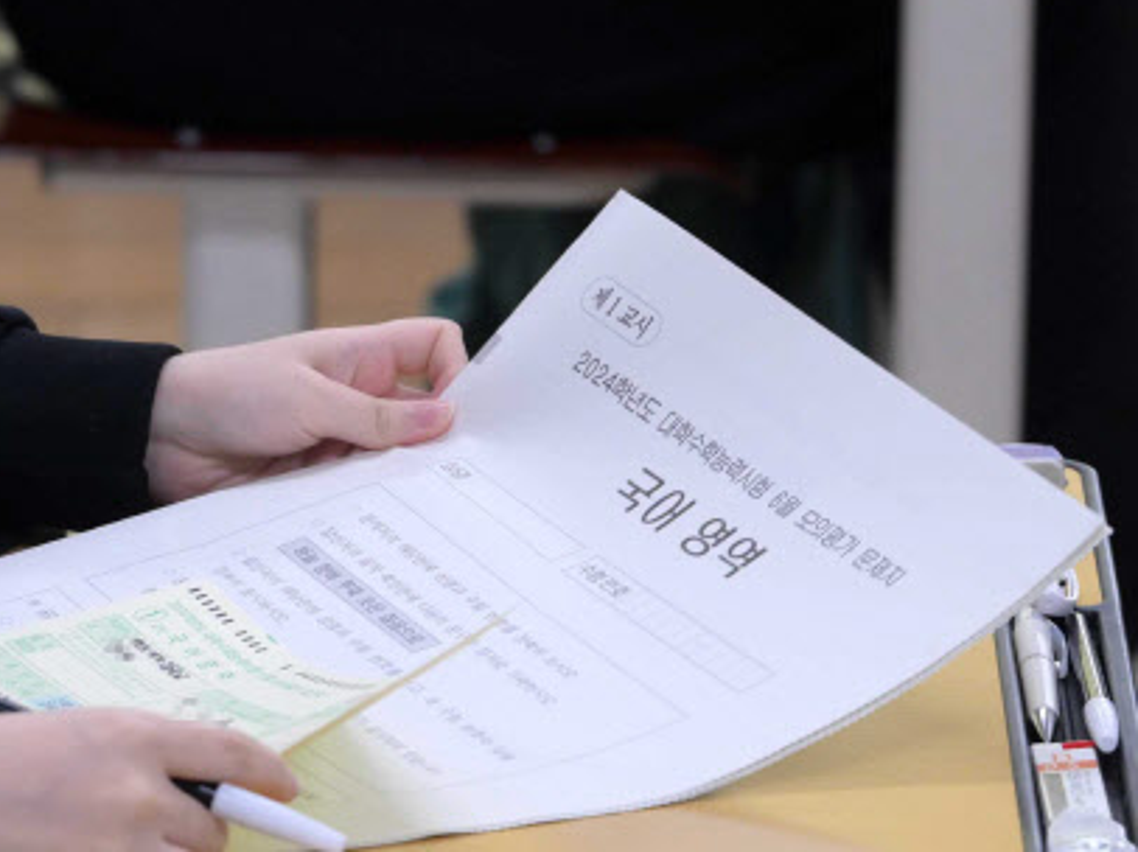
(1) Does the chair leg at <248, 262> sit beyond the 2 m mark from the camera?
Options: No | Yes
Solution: Yes
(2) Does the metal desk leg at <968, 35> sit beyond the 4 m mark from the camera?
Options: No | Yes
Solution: No
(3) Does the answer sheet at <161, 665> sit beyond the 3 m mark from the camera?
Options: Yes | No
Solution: No
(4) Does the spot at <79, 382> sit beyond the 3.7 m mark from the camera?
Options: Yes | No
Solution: No
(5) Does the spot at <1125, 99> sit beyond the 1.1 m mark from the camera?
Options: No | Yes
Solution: Yes
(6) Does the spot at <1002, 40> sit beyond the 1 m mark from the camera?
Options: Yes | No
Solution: Yes
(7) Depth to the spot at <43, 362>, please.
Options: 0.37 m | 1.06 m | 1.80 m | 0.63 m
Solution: 1.80 m
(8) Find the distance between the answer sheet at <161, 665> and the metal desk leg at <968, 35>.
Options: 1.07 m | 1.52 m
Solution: 1.07 m
